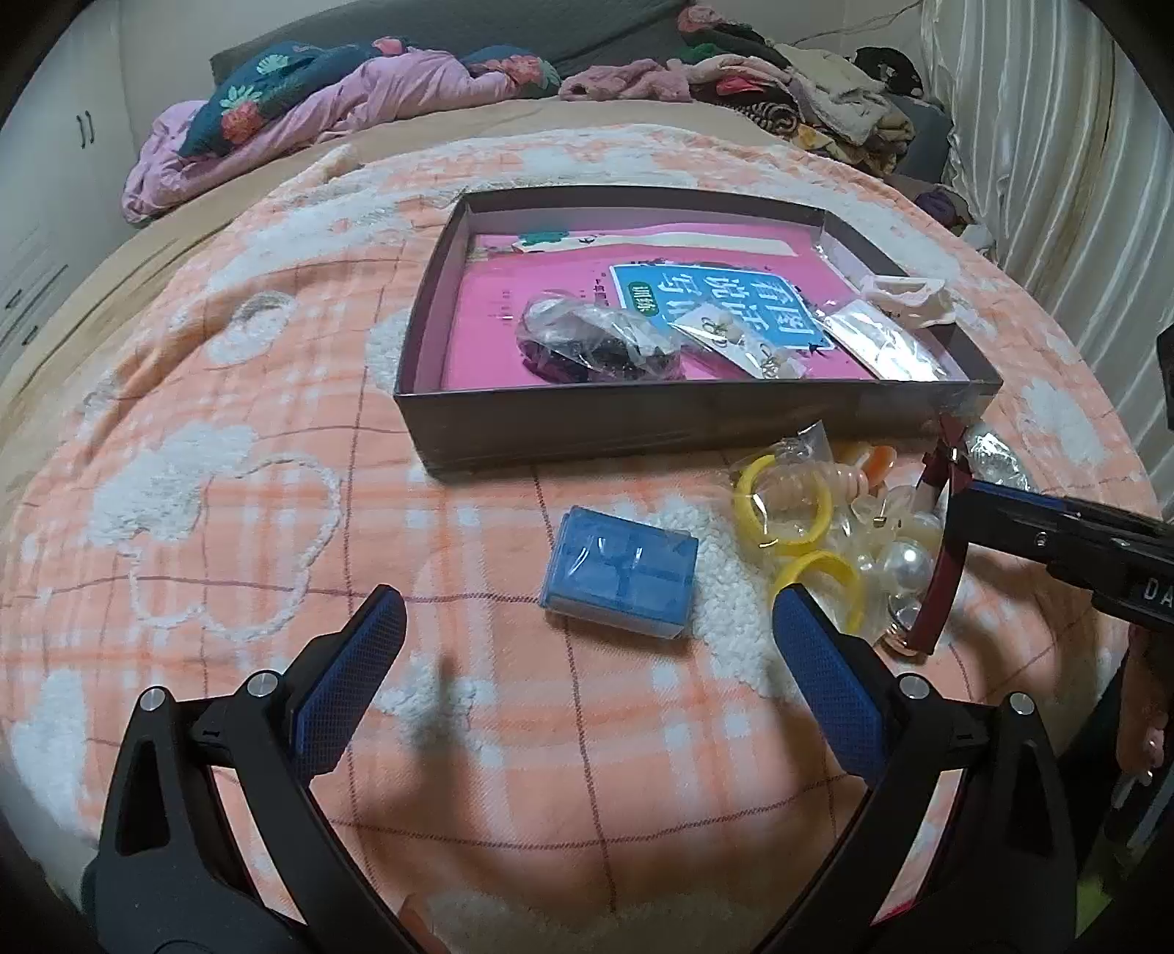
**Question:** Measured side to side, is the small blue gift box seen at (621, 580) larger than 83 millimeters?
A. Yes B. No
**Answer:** B.

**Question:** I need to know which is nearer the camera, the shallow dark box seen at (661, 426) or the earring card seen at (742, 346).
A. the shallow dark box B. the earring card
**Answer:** A.

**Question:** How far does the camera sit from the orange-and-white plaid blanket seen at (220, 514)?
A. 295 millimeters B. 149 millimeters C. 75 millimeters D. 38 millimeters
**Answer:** B.

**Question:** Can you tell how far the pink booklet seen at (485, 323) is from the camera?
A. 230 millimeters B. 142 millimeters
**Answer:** A.

